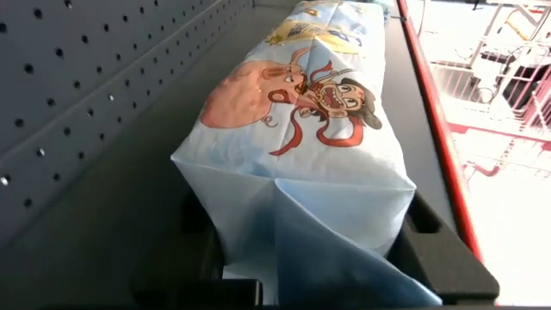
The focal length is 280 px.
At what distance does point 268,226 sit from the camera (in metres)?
0.079

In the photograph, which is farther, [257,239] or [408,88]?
[408,88]

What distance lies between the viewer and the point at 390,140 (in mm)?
79

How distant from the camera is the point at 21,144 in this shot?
0.587 feet

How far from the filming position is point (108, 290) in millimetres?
170

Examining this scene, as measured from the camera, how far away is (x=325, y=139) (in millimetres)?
79

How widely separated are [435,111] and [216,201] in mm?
295

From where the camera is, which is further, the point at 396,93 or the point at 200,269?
the point at 396,93

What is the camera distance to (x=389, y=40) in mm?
446

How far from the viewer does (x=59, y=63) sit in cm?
19.0

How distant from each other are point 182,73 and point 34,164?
195mm

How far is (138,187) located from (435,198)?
0.759 feet

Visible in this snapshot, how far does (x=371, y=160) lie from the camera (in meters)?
0.074

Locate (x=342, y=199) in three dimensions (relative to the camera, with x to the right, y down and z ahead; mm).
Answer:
(17, 10, 71)

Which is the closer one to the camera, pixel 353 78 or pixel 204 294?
pixel 204 294

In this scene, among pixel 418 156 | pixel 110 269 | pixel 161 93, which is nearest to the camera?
pixel 110 269

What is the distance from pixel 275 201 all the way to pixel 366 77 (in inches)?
2.27

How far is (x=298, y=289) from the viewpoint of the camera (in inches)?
3.11

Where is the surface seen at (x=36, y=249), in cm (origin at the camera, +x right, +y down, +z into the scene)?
(-15.8, 5.9, 18.4)

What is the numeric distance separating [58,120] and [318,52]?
0.640 feet

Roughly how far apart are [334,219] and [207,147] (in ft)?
0.136

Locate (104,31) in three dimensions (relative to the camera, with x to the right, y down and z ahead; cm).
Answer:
(-13.6, -10.2, 22.2)

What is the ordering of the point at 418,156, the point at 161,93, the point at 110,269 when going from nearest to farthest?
the point at 110,269 < the point at 418,156 < the point at 161,93
